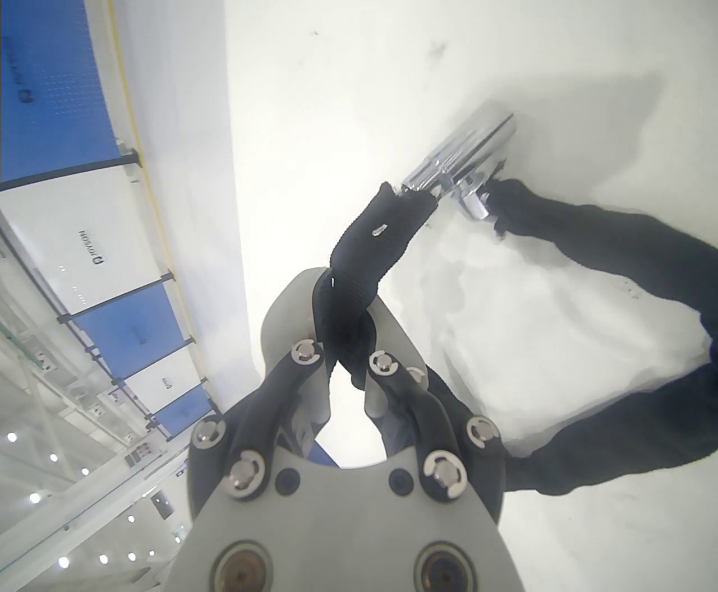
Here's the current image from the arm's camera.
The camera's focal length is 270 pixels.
The spot at pixel column 129, row 153 — depth (meters)?

2.36m

Distance from camera to the spot at pixel column 368, row 456: does it exceed 0.2m? Yes or no?

yes

What depth does the camera see the chrome cylinder at column 466, row 159 at (meters)?

0.11m

the depth at the spot at pixel column 97, row 421 (meters)?

4.32m

Work out which of the spot at pixel column 321, row 412 and the spot at pixel column 141, row 135 is closer to the camera.

the spot at pixel column 321, row 412

Distance of the chrome cylinder at column 466, row 159 relative to the spot at pixel column 627, row 272 (meters)?

0.08m

The spot at pixel column 627, row 272 is how far from the camera (meters)?

0.10m

